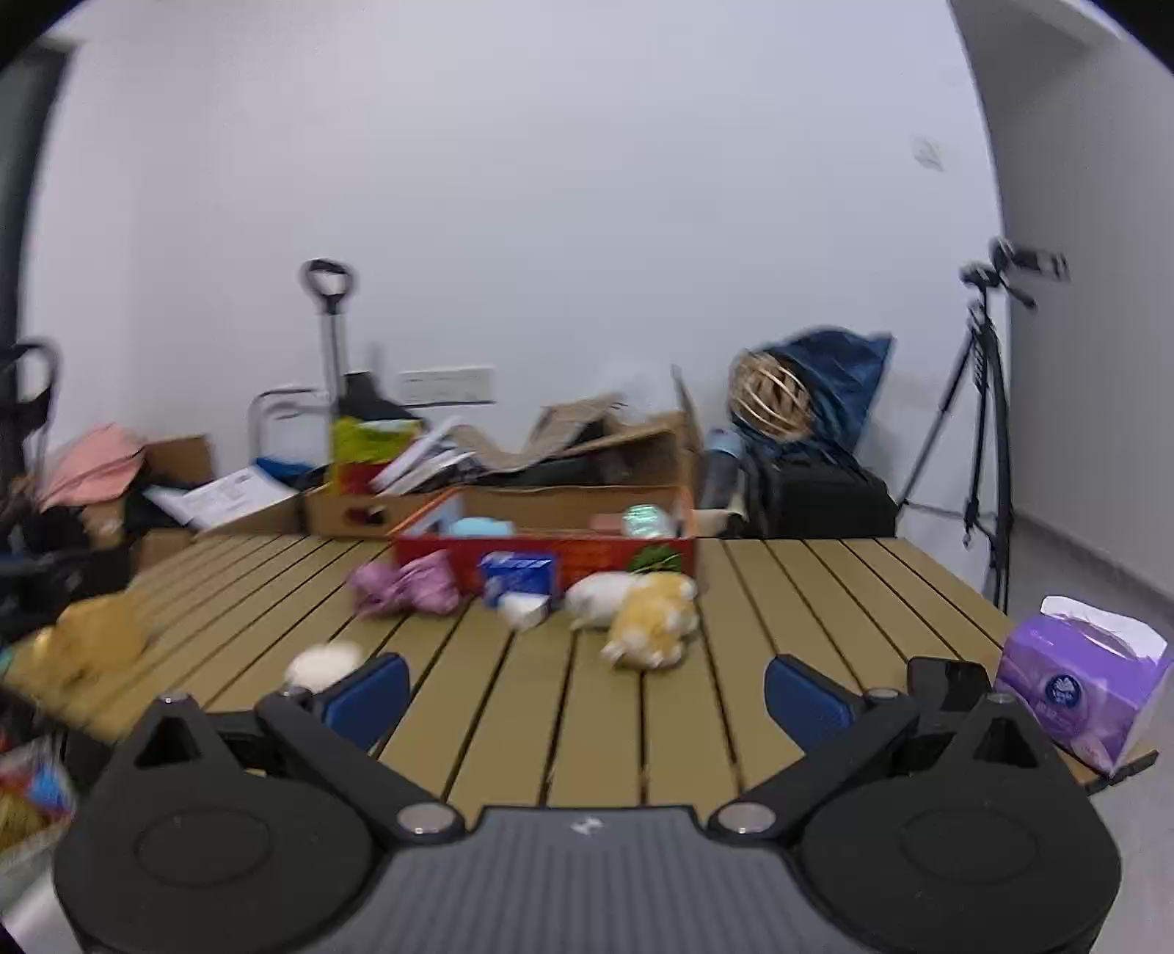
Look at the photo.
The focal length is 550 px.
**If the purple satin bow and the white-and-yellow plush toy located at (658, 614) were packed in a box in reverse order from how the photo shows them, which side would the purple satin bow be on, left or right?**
right

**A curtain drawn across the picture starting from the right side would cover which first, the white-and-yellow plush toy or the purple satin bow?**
the white-and-yellow plush toy

